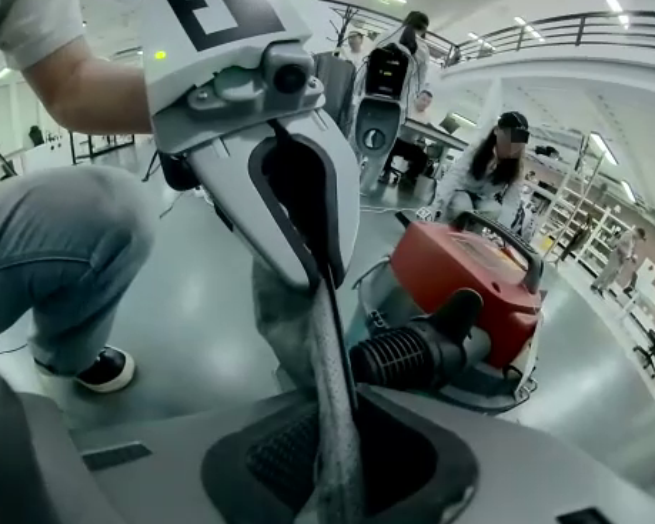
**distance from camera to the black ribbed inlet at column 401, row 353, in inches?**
5.8 in

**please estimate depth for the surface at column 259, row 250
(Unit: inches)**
4.2 in

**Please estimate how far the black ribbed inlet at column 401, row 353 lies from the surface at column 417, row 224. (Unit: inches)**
6.2 in

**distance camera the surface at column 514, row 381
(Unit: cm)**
16.9 cm

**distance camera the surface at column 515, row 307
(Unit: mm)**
157 mm

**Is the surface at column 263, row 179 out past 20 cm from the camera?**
no

